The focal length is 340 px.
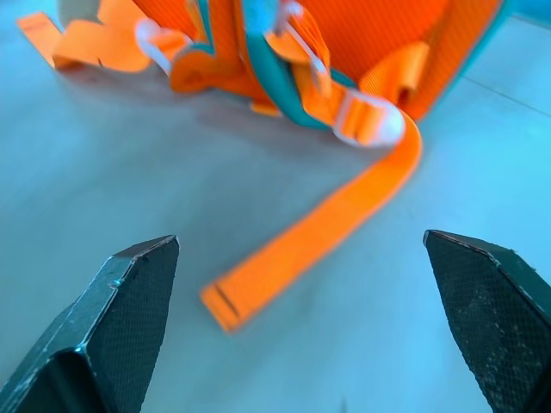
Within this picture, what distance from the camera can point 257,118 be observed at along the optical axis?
0.757 feet

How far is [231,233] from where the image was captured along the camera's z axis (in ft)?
0.57

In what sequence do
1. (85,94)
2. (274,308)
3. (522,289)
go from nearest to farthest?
(522,289) < (274,308) < (85,94)

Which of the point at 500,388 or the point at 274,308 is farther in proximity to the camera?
the point at 274,308

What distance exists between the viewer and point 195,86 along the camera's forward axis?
23.5cm

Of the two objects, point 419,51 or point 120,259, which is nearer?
point 120,259

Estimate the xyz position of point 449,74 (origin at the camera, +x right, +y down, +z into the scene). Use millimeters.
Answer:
(102, -75, 192)

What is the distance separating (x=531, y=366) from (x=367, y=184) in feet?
0.47

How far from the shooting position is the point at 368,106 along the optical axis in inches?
7.26

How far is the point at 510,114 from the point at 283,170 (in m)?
0.18

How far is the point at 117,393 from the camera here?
0.210 feet

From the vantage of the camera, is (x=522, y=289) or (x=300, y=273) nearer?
(x=522, y=289)

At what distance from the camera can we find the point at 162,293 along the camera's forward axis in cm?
8.8

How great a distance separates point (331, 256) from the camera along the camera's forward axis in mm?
168

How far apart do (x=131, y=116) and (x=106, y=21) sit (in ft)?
0.28

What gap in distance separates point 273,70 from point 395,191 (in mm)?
98

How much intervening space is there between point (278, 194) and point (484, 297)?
0.13 m

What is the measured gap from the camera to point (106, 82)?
254mm

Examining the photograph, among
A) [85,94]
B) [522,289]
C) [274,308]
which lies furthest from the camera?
[85,94]

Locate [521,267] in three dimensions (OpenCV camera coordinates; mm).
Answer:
(52, 13, 69)

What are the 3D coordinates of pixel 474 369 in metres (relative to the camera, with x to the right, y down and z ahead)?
(0.047, 0.038, 0.078)

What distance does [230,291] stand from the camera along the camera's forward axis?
0.15m

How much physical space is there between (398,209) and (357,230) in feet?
0.10
